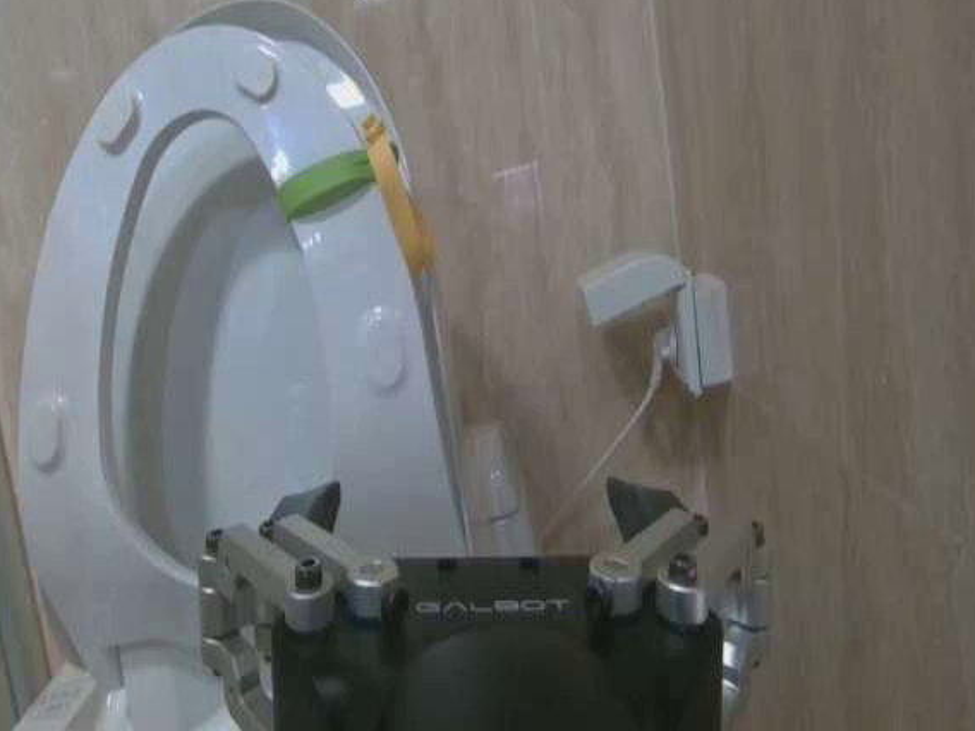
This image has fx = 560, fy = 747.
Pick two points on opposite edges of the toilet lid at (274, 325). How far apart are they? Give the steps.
Actual span ≈ 34.5 cm
Opposite edges: (24, 371), (416, 300)
Span in pixels = sqrt((416 - 24)^2 + (371 - 300)^2) = 398 px
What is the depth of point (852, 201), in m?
0.399
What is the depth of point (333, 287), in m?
0.449
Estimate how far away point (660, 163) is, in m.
0.791
